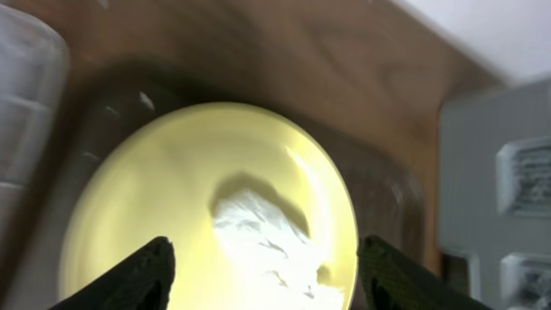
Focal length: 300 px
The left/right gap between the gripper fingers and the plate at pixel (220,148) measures 1 inch to the left.
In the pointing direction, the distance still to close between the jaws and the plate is 4 inches.
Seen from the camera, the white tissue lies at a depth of 8 inches.
